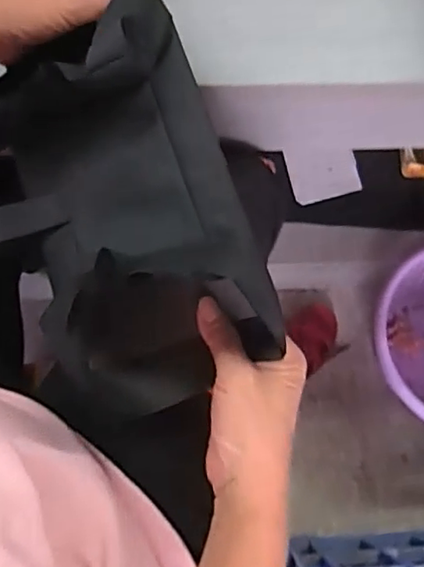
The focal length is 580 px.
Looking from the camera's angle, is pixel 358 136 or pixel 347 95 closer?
pixel 347 95

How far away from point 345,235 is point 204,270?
67.2cm

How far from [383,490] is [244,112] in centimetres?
80.7

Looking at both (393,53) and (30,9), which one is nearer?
(30,9)

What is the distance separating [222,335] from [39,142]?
0.599 ft

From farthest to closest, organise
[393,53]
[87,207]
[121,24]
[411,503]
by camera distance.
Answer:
[411,503] → [393,53] → [87,207] → [121,24]

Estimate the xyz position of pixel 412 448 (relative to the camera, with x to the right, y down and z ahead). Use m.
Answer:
(0.358, 0.280, 1.078)

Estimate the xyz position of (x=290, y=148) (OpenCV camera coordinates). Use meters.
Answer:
(0.080, -0.137, 0.568)

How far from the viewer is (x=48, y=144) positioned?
40.6 cm

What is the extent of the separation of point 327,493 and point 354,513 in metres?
0.053

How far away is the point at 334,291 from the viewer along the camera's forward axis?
1.160 m

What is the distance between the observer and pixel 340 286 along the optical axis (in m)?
1.157

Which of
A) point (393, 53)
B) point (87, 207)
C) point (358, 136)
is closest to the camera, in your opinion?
point (87, 207)

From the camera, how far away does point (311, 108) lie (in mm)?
495

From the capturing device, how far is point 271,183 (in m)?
0.597

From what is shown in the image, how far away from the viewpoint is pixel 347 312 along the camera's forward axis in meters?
1.146

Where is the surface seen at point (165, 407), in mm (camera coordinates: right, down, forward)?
(-28, 77, 413)

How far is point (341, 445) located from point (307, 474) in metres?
0.079

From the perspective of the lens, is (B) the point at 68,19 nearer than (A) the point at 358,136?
Yes

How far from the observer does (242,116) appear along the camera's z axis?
50.7 centimetres

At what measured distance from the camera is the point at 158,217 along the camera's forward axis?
403mm

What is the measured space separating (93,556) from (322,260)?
67.0 cm

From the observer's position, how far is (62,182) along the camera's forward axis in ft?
1.356
